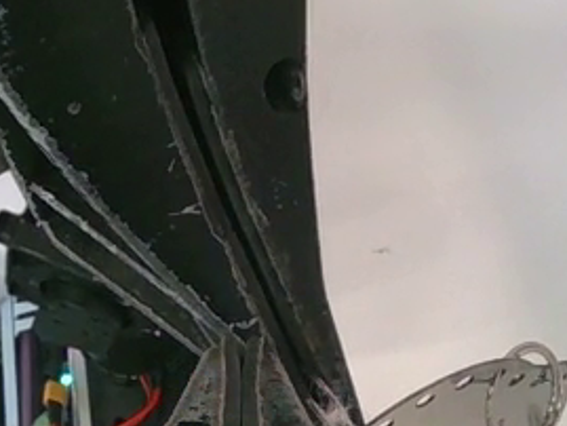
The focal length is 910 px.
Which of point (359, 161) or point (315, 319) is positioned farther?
point (359, 161)

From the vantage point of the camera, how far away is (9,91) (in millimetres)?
114

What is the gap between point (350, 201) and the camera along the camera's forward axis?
514mm

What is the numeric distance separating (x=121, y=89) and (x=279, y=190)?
0.04m

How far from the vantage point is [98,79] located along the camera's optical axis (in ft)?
0.39

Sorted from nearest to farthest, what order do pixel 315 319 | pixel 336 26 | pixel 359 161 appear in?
1. pixel 315 319
2. pixel 359 161
3. pixel 336 26

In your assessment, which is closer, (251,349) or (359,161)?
(251,349)

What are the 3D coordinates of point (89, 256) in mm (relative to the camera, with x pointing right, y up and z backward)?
(-39, -9, -183)

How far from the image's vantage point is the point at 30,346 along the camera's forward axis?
492 mm

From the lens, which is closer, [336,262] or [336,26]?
[336,262]

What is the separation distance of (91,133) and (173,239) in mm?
24

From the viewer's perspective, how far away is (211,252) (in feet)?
0.47

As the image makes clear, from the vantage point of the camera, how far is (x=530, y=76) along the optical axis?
0.54m

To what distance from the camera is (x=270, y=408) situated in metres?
0.11

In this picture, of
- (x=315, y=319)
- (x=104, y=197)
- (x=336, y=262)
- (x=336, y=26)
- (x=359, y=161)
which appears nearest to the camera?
(x=104, y=197)

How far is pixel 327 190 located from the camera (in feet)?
1.71

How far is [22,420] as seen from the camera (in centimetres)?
46.8

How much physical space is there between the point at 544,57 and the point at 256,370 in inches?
17.99

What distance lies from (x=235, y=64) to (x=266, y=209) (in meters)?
0.03

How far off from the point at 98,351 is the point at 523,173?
254 mm

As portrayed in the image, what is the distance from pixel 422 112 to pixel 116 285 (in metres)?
0.38

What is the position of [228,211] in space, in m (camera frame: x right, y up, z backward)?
(-0.009, 0.000, -0.145)

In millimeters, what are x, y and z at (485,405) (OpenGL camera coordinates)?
(42, -40, -188)
